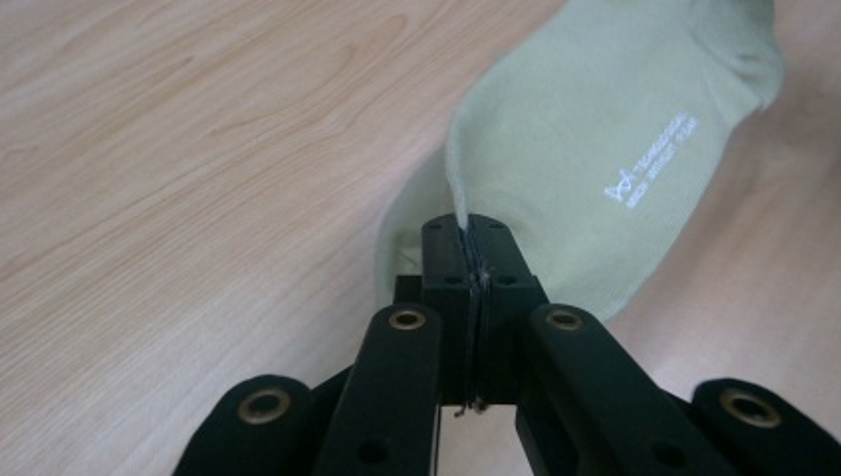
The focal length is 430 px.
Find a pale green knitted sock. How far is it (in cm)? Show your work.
Pixel: (605, 157)
Endpoints: (477, 87), (681, 229)
Size in the image = sqrt((681 - 477)^2 + (229 - 87)^2) = 249 px
Physical size: about 7.7 cm
Distance = focal length * physical size / size in the image = 430 * 7.7 / 249 = 13.3 cm
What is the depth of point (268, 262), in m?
0.20
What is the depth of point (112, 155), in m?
0.22
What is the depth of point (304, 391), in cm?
6.2
